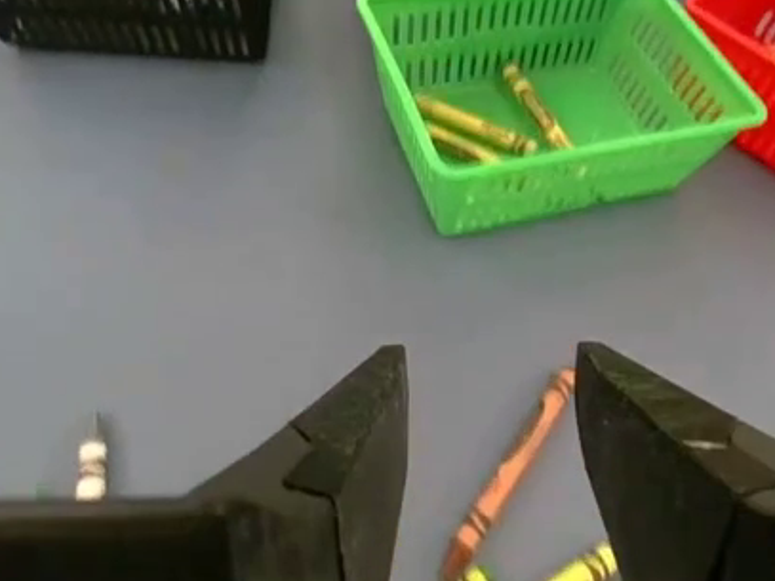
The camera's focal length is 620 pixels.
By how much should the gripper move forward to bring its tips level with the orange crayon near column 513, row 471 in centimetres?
Approx. 8.6 cm.
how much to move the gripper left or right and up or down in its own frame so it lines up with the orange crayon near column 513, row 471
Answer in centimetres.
Right 1.8 cm and down 8.6 cm.
